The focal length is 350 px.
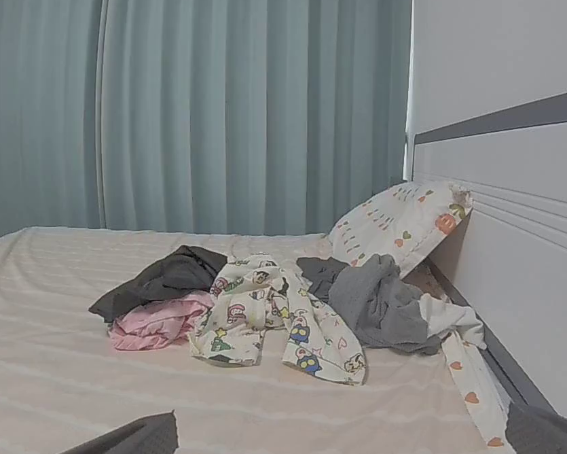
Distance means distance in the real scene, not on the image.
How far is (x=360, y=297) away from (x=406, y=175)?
47.70 inches

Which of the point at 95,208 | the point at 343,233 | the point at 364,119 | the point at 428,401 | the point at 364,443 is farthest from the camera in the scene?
the point at 95,208

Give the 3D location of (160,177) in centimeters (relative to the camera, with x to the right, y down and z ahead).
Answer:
(-67.3, -26.8, 188.2)

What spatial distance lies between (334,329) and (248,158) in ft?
4.388

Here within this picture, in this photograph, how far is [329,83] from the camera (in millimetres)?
1725

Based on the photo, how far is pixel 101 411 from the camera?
444 mm

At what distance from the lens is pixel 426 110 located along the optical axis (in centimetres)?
128.7

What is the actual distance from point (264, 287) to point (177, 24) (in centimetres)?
166.4

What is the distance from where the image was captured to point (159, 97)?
1801 mm

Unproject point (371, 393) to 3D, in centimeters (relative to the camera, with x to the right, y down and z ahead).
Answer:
(13.1, 25.8, 49.5)

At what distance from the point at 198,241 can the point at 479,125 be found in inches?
44.47

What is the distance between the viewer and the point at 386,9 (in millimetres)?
1602

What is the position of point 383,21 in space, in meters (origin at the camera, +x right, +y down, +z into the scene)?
(0.491, -1.074, 1.623)

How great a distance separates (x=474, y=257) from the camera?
71.0cm

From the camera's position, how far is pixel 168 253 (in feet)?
4.214

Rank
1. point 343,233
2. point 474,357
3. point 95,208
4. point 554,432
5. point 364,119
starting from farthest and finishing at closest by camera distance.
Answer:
point 95,208, point 364,119, point 343,233, point 474,357, point 554,432

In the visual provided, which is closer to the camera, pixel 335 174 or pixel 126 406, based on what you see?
pixel 126 406

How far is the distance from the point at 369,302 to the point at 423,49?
47.80 inches

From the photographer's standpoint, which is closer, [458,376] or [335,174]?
[458,376]

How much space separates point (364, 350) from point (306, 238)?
84.0cm

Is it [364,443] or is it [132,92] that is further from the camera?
[132,92]

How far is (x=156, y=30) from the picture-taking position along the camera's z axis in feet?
5.702

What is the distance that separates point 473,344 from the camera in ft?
1.963
